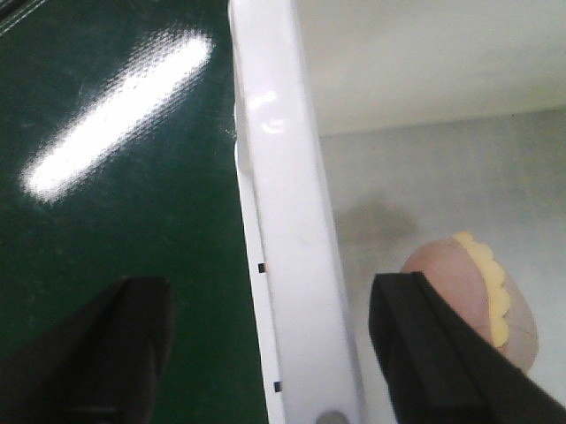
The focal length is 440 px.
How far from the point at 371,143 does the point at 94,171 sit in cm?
20.6

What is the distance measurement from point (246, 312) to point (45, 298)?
5.37 inches

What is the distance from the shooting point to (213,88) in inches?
13.50

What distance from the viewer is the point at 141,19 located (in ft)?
1.15

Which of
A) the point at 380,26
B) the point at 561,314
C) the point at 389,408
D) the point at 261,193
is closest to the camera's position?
the point at 261,193

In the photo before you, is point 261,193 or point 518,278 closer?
point 261,193

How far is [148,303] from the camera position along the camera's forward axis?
9.7 cm

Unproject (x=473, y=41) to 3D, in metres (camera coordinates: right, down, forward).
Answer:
(0.093, -0.071, 0.204)

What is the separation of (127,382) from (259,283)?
232 mm

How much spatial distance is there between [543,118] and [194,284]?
29.3 centimetres

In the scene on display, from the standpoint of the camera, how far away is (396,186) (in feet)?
1.07

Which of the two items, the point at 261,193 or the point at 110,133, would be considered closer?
the point at 261,193

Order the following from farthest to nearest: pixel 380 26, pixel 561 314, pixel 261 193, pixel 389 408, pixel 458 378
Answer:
pixel 561 314
pixel 389 408
pixel 380 26
pixel 261 193
pixel 458 378

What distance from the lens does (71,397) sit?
0.07 m

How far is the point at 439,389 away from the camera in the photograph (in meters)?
0.07

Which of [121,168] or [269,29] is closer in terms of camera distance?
[269,29]

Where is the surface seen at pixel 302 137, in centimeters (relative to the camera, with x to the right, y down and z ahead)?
(0.8, -1.4, 10.7)

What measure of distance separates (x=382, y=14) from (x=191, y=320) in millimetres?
227

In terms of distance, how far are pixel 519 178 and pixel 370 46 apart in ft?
0.67

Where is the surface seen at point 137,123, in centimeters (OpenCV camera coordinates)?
(-10.1, -5.4, 33.2)

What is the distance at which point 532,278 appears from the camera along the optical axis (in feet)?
1.03

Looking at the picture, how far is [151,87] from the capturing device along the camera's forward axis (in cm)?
33.9

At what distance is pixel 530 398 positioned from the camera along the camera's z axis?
0.219 ft
